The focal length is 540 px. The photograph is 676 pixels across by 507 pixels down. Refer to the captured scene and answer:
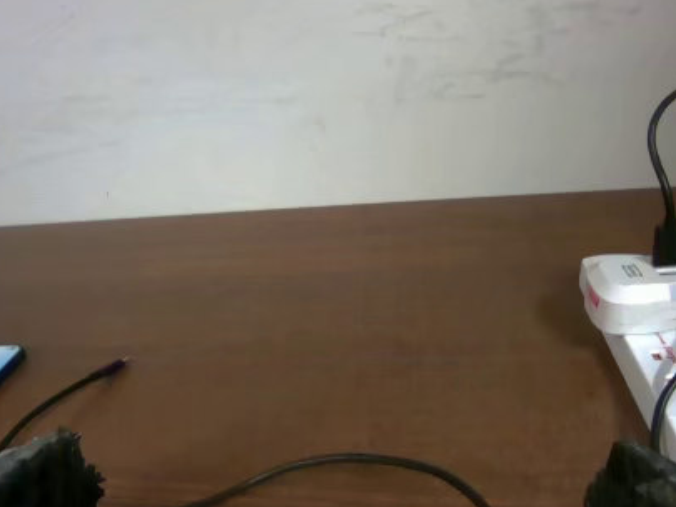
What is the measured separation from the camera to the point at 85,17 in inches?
22.31

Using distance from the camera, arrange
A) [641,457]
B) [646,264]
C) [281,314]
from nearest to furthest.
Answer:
[641,457]
[646,264]
[281,314]

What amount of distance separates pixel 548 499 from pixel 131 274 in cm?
42.9

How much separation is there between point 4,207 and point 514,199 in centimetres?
62.1

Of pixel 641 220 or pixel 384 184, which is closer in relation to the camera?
pixel 641 220

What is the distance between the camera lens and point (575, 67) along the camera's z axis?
1.790 feet

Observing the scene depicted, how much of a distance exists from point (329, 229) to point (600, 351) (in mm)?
305

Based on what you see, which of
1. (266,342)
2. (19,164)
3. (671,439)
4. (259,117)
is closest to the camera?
(671,439)

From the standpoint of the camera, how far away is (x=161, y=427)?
13.67 inches

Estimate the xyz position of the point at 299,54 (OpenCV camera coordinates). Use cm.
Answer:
(-3.9, -20.6, 56.4)

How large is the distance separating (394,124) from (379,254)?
0.16 m

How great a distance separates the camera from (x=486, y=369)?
363 mm

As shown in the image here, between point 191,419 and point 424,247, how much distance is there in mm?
276

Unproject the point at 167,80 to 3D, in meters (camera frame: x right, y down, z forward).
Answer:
(-0.184, -0.186, 0.590)

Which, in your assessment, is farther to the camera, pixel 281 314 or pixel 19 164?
pixel 19 164

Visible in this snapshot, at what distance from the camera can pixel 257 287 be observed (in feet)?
1.62

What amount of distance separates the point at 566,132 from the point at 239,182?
36.8 cm

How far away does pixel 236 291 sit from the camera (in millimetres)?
491

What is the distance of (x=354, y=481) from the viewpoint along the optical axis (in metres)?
0.29

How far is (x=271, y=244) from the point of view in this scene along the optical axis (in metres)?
0.57

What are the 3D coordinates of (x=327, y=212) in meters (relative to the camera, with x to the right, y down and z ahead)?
(-0.011, -0.047, 0.628)

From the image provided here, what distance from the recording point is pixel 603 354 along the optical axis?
361 millimetres

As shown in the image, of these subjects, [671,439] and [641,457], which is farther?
[671,439]
